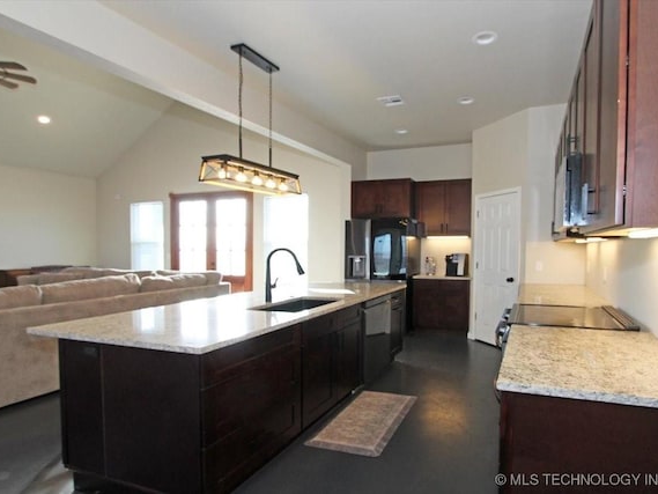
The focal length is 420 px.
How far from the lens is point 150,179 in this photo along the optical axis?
8.60m

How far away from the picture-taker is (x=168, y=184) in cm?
839

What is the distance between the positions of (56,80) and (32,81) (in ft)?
7.12

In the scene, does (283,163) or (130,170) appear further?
(130,170)

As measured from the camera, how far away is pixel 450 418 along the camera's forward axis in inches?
127

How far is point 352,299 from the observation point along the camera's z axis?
362 cm

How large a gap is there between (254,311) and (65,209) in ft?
25.6

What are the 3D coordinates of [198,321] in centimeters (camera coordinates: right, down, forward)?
(-78, 44, 251)

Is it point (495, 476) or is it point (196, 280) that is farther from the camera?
point (196, 280)

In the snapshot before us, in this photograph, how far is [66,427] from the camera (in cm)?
231

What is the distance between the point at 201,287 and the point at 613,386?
15.2 feet

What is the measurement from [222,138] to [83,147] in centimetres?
288

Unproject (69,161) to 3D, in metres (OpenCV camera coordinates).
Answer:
(-5.18, -1.71, 8.44)

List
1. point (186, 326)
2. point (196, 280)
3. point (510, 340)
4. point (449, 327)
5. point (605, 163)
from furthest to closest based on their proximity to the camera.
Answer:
point (449, 327)
point (196, 280)
point (186, 326)
point (510, 340)
point (605, 163)

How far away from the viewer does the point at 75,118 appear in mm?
7439

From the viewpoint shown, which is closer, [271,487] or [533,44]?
[271,487]

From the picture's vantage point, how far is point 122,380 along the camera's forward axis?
214 centimetres

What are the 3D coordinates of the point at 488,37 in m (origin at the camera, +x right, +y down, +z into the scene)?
(1.22, -1.60, 3.16)

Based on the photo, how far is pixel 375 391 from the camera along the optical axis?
3852 mm

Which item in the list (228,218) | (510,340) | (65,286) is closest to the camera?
(510,340)

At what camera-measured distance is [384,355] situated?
4.35 metres

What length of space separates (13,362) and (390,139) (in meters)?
5.28

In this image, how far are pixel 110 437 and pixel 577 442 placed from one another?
84.6 inches
